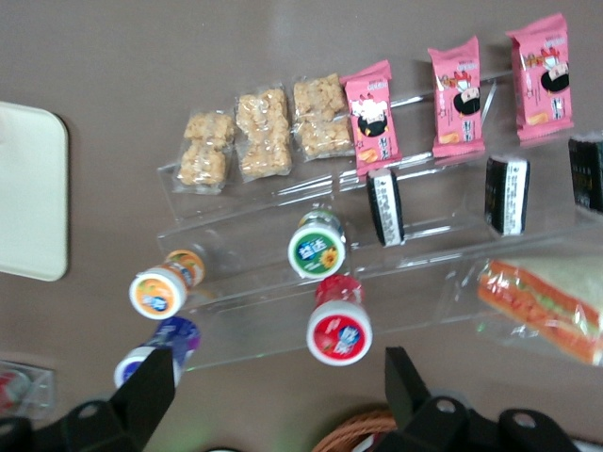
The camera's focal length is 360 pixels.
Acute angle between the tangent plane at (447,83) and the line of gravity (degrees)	85
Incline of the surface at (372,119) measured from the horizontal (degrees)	0
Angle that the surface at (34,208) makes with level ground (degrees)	1
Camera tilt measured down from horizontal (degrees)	75
